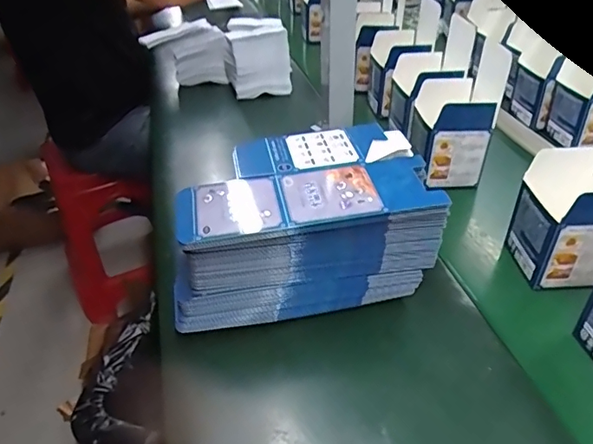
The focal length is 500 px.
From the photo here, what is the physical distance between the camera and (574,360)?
468mm

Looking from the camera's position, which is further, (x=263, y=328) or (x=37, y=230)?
(x=37, y=230)

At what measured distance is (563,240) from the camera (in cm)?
48.4

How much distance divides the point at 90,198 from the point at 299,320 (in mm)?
924

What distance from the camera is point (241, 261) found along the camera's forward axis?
449 mm

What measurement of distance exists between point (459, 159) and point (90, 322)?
1.102m

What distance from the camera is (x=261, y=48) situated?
0.832 m

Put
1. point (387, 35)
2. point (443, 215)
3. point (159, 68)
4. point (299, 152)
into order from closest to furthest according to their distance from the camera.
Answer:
point (443, 215) → point (299, 152) → point (387, 35) → point (159, 68)

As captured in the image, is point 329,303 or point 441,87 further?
point 441,87

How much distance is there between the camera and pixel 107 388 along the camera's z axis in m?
0.686

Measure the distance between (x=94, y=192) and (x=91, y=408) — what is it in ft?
2.277

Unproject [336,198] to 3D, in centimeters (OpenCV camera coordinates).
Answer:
(3.6, -2.1, 44.5)

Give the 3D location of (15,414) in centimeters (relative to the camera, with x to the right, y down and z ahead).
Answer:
(-71.3, 48.9, 125.6)

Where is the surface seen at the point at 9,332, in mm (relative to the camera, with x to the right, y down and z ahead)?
(-788, 304, 1363)

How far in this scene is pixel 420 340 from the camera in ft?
1.554

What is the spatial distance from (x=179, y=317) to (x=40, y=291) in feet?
3.855

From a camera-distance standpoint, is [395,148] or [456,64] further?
[456,64]

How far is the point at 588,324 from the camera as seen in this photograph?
45.3 centimetres

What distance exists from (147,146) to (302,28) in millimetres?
453

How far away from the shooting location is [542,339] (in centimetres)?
49.6

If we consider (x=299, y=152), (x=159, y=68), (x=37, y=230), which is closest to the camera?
(x=299, y=152)

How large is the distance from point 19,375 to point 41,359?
2.38 inches

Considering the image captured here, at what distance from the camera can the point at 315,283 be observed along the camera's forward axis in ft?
1.568
